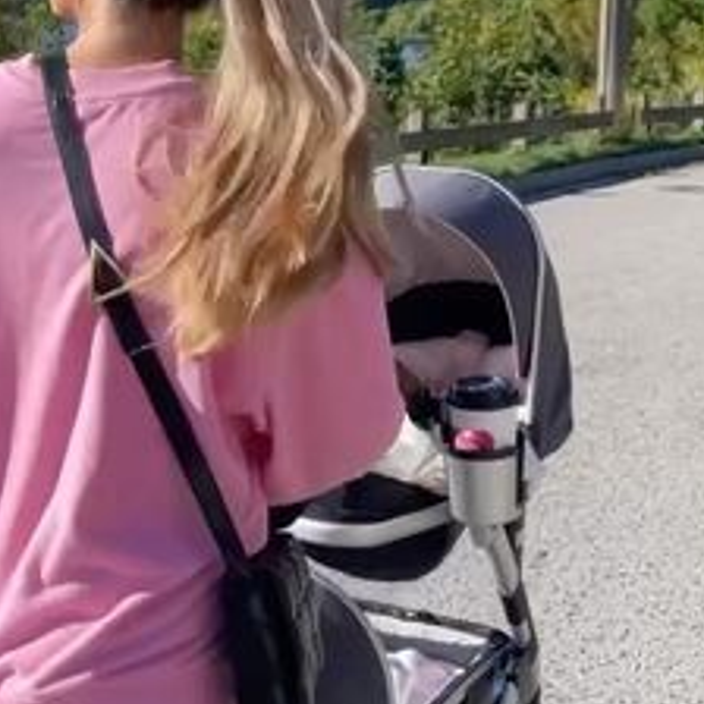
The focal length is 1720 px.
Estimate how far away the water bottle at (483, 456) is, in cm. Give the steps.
Opposite edges: (477, 378), (494, 528)
Real size: about 25.8 cm
Apparent size = sqrt((494 - 477)^2 + (528 - 378)^2) = 151 px
Depth = focal length * real size / apparent size = 1720 * 25.8 / 151 = 293.9 cm
